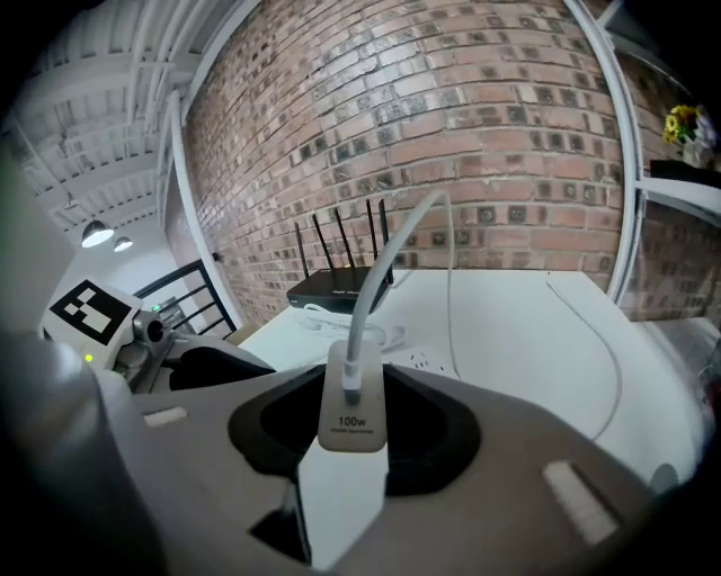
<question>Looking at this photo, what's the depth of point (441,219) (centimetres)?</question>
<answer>41.0 centimetres</answer>
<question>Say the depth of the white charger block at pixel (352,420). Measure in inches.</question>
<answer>2.6 inches</answer>
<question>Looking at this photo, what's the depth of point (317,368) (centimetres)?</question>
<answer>8.9 centimetres</answer>
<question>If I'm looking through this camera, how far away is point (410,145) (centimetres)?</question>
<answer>35.4 centimetres</answer>
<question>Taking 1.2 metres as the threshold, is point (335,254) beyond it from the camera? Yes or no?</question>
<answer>No</answer>
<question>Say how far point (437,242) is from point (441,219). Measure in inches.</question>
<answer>2.5 inches</answer>
